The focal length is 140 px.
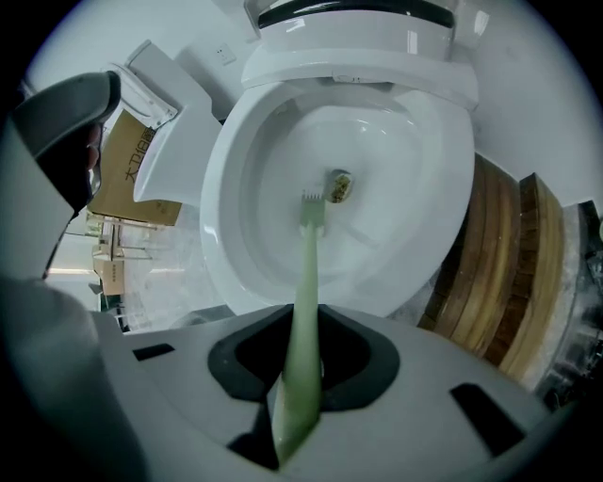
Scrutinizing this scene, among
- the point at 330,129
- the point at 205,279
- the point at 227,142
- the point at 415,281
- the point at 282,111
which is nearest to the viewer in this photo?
the point at 415,281

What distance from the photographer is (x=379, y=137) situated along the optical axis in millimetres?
247

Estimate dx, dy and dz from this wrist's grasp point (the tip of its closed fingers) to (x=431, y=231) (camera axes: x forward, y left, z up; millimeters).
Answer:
(3, -129, 59)

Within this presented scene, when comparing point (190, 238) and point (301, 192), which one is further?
point (190, 238)

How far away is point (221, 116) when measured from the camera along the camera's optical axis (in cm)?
68.2

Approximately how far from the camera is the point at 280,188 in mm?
313

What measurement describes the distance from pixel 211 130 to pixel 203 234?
70.8 cm

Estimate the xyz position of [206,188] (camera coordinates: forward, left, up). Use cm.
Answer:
(19.4, 15.4, 7.7)

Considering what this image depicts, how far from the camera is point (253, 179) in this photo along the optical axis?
0.26m

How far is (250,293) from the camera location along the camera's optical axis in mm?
157

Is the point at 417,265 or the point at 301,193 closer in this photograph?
the point at 417,265

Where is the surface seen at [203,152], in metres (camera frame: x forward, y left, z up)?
(0.554, 0.498, 0.422)

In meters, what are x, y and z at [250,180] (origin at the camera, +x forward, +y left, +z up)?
(0.253, 0.103, 0.110)

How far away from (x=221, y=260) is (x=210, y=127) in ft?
2.49

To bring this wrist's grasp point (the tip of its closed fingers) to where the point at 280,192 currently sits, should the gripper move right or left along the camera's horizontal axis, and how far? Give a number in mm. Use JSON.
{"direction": "left", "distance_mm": 47}

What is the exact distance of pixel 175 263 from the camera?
0.85 m

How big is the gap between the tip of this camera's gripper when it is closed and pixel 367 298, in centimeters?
6.8

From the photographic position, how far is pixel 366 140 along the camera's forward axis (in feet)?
0.88

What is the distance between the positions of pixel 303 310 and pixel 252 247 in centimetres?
17.0

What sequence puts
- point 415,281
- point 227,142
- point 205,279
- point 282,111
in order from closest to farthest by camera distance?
point 415,281 < point 227,142 < point 282,111 < point 205,279

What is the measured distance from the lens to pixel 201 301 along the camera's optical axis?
28.99 inches

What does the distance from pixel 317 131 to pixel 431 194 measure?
29.6 cm

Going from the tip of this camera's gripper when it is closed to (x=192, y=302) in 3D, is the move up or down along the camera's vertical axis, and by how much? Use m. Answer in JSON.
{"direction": "down", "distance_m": 0.389}

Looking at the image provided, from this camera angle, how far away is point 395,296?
11.1cm

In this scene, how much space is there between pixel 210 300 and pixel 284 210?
2.558 feet

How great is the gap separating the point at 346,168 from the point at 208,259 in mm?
379

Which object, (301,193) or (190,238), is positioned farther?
(190,238)
